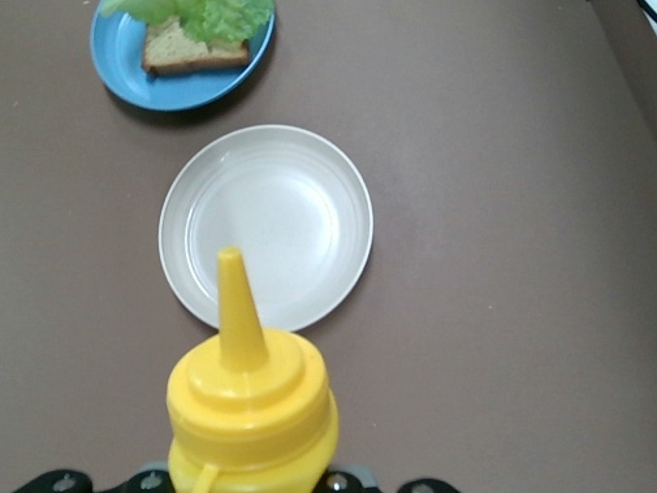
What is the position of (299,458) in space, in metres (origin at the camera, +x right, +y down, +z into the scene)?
(-0.006, 0.044, 0.103)

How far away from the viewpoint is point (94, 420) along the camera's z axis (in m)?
0.452

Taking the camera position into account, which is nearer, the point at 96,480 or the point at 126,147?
the point at 96,480

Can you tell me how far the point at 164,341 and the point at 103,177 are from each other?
0.611 ft

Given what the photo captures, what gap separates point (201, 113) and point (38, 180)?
0.189 metres

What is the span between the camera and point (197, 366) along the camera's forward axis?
10.7 cm

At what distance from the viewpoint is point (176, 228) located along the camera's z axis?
1.547 ft

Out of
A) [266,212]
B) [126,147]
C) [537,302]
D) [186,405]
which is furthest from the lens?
[126,147]

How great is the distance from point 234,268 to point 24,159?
53.6 centimetres

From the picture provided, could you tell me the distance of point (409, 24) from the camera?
0.516m

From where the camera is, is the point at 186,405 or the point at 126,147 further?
the point at 126,147

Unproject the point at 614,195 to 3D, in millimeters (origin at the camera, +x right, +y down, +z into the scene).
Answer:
(250, -44, 451)

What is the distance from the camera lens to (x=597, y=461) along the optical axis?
0.401 meters

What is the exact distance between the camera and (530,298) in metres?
0.438

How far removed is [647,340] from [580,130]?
0.191m

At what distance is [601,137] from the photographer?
0.466m

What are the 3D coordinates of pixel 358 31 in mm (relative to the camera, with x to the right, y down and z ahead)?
(30, -218, 520)

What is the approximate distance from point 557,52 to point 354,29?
7.74 inches

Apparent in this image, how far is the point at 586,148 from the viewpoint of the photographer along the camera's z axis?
18.29 inches

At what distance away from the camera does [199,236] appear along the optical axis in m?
0.476

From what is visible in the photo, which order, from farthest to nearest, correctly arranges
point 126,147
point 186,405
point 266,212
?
1. point 126,147
2. point 266,212
3. point 186,405

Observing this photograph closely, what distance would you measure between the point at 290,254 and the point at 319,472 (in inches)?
14.20

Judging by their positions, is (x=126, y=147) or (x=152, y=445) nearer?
(x=152, y=445)
